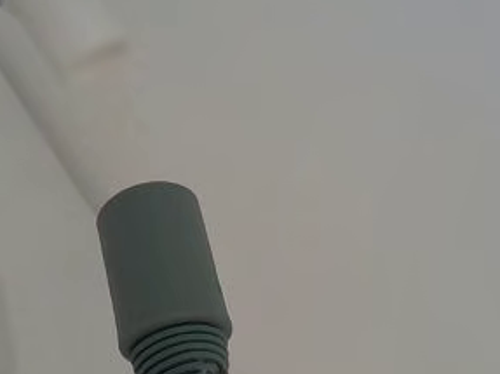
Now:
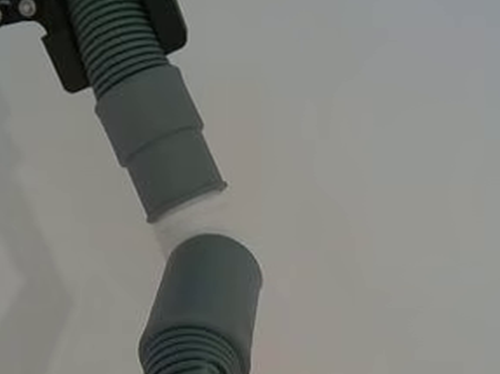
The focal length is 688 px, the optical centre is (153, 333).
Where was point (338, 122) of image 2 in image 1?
out of view
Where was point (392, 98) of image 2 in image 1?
out of view
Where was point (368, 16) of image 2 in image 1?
out of view
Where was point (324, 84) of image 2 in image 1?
out of view
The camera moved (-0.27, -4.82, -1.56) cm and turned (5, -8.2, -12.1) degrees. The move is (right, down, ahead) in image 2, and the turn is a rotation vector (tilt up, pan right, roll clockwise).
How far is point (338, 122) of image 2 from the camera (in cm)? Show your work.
Match in image 1: out of view, so can't triangulate
Estimated depth ≈ 40.6 cm
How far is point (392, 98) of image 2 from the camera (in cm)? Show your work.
Match in image 1: out of view, so can't triangulate
Estimated depth ≈ 39.2 cm
